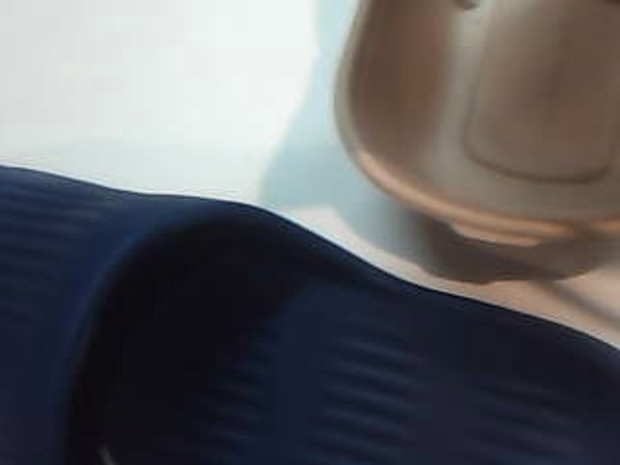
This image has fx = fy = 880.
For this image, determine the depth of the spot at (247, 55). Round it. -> 33 centimeters.
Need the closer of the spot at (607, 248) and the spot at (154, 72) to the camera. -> The spot at (607, 248).
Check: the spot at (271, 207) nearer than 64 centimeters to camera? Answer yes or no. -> Yes.
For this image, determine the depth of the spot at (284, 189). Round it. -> 31 centimeters.
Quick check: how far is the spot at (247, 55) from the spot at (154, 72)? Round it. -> 4 centimeters.
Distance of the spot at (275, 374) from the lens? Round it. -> 27 centimeters.
